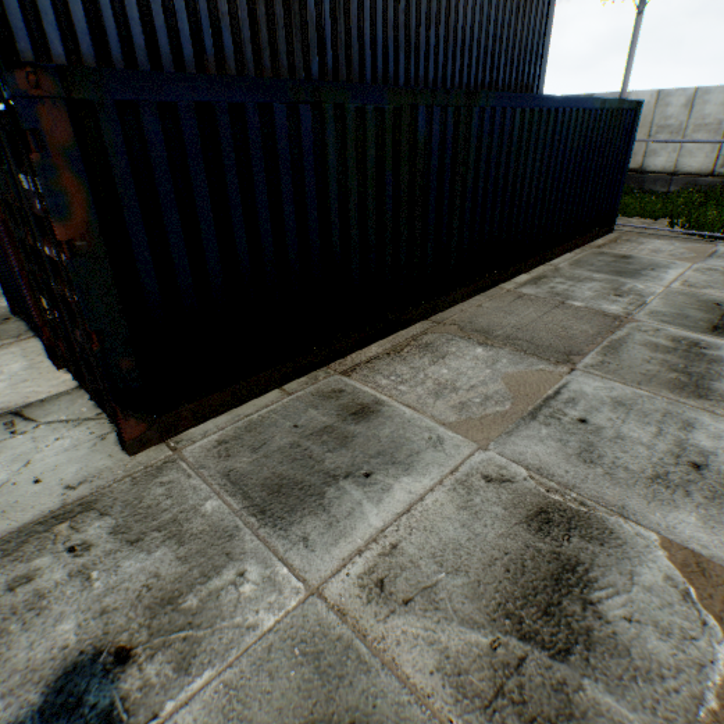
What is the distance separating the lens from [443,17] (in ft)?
27.6

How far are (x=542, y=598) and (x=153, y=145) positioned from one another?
4180 millimetres

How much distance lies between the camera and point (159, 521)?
11.1 ft

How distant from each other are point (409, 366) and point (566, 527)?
2618mm

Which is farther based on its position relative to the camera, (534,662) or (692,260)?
(692,260)

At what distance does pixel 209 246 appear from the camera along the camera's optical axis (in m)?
3.96

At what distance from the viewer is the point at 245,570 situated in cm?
299

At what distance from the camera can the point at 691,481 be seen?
11.9 ft

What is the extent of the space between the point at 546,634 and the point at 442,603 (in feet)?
1.96

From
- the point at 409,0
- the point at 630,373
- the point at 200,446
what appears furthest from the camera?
the point at 409,0

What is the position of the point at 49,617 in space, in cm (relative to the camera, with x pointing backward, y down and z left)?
(-274, 155, 190)

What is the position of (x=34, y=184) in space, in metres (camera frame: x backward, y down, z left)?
(-3.23, -1.30, 2.41)

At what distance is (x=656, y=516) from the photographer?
3.32 m

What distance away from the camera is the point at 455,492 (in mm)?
3570

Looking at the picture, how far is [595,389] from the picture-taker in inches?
191

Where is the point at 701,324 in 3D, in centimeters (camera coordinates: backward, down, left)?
(-632, -54, -482)

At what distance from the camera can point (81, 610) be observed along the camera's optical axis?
2768 mm

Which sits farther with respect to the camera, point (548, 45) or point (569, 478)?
point (548, 45)

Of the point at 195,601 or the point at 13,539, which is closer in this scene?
the point at 195,601

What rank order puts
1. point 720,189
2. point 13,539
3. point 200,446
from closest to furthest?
point 13,539, point 200,446, point 720,189

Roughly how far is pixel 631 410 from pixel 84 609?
4.87 meters

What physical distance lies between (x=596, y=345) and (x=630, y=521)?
10.1 feet

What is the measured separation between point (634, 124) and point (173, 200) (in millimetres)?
11099
